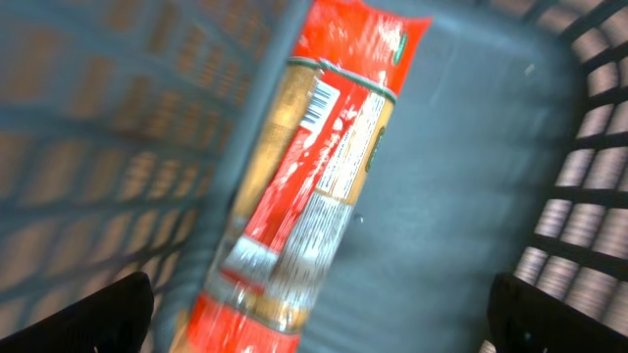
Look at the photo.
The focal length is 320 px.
Quick one: the surface at (35,273) or the surface at (356,69), which is farther out from the camera?
(a) the surface at (35,273)
(b) the surface at (356,69)
(b)
How far away does the surface at (340,307) sit from the point where this was shot?
(a) 25 cm
(b) 52 cm
(a)
How far does the surface at (107,222) sit from the surface at (511,320)?
(a) 17 cm
(b) 31 cm
(c) 55 cm
(a)
Range to the surface at (511,320)?
(a) 2 cm
(b) 8 cm
(c) 4 cm
(b)
Check which of the surface at (506,117) and the surface at (107,222) is farther from the camera.
(a) the surface at (107,222)
(b) the surface at (506,117)
(b)
How far from the camera would you say the surface at (285,325) is?
(a) 46 cm
(b) 91 cm
(c) 23 cm
(d) 183 cm
(c)
